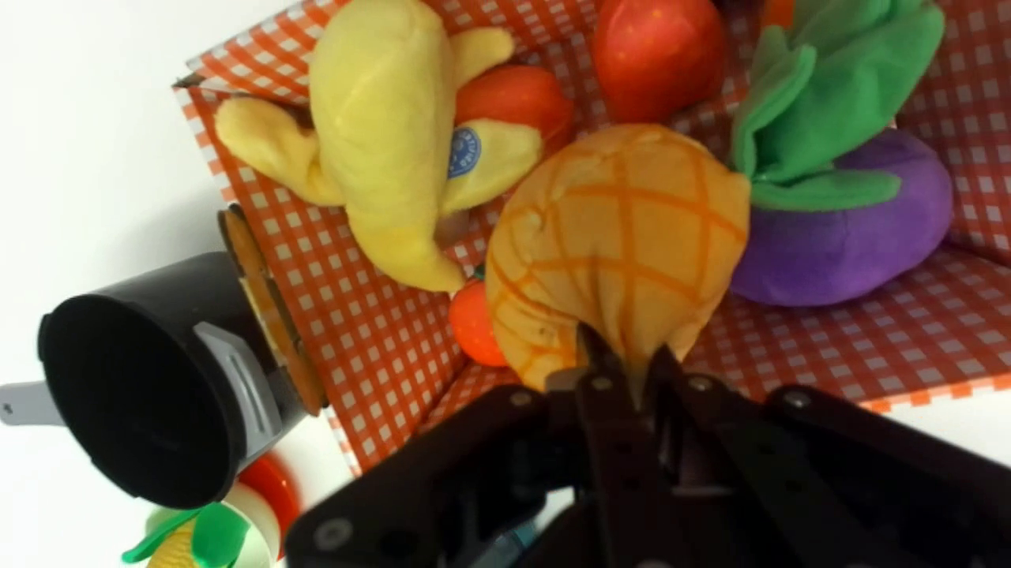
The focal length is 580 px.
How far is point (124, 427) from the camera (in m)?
0.313
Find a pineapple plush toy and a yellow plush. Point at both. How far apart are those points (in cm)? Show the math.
Pineapple plush toy: pixel (622, 237), depth ≈ 14.9 cm
Yellow plush: pixel (370, 164), depth ≈ 19.3 cm
Difference in the image plane ≈ 8.0 cm
Depth difference = 19.3 − 14.9 = 4.4 cm
Distance = √(difference in the image plane² + depth difference²) = √(8.0² + 4.4²) = 9.1 cm
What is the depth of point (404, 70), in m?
0.169
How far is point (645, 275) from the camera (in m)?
0.147
